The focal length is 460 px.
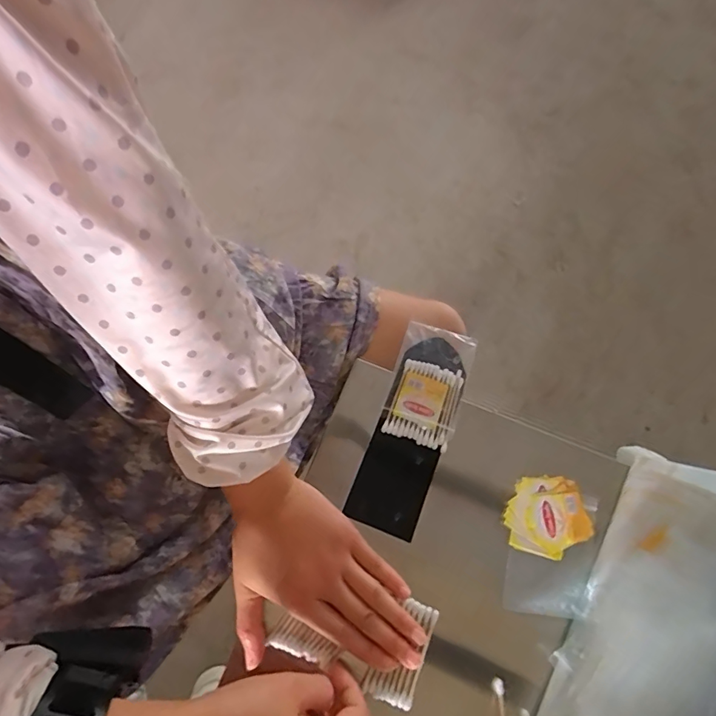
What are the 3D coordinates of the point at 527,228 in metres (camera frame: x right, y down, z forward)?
(0.395, -0.301, 1.129)

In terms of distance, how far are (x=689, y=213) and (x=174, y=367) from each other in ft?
4.472

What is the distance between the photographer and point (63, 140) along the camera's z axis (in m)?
0.174

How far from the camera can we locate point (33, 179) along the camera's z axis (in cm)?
17.4

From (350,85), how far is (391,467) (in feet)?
4.767

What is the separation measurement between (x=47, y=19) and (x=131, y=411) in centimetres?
28.5

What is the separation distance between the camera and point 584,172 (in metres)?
1.197

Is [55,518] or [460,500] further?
[460,500]

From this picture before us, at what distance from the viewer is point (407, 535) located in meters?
0.373

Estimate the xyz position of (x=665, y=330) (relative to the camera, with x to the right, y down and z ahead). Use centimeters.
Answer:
(67.5, -5.6, 106.8)

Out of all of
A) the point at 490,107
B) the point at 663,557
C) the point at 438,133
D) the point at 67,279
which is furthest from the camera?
the point at 490,107

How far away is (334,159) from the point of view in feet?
3.765

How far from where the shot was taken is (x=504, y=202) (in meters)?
1.150

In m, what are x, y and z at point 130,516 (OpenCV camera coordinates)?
(-0.203, 0.141, 0.388)

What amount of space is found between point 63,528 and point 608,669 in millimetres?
433

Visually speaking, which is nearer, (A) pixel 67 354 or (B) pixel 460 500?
(A) pixel 67 354

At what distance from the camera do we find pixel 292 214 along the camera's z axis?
3.652 ft

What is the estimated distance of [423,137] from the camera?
4.048ft

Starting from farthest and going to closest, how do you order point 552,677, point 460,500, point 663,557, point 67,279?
point 460,500, point 663,557, point 552,677, point 67,279

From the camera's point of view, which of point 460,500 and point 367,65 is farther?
point 460,500

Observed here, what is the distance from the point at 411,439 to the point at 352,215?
79.6 centimetres

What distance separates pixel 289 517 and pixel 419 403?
15.2 centimetres

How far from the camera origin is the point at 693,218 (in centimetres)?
119.7
